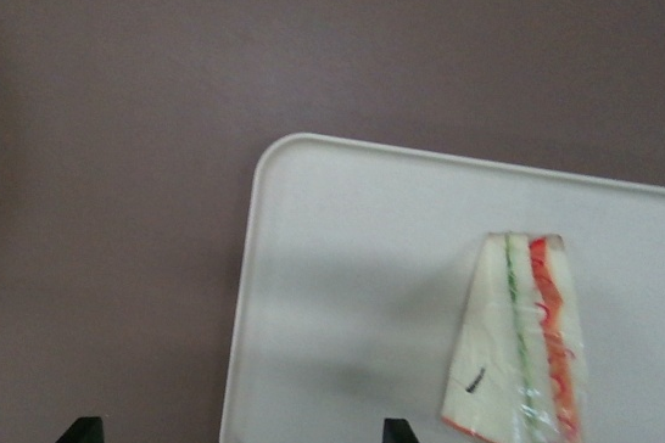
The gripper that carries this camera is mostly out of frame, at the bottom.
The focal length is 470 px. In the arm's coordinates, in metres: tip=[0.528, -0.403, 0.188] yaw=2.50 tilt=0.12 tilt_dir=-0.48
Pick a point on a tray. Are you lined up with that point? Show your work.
Tray: at (367, 230)
Spot straight below the gripper: (294, 298)
Gap right in the image ≈ 0.049 m
Gap up in the image ≈ 0.049 m
Image right, in the arm's axes = (cos(yaw), sin(yaw)) = (cos(2.50), sin(2.50)) = (-0.801, 0.598)
Image up, in the arm's axes = (-sin(yaw), cos(yaw)) = (-0.598, -0.801)
Move = gap right · image right + gap up · image up = 0.049 · (-0.801, 0.598) + 0.049 · (-0.598, -0.801) = (-0.069, -0.010) m
New position = tip + move = (0.528, -0.403) + (-0.069, -0.010) = (0.459, -0.413) m
Length of the move = √((-0.069)² + (-0.010)²) = 0.070 m
Lined up (within 0.02 m)? 0.070 ≥ 0.02, so no
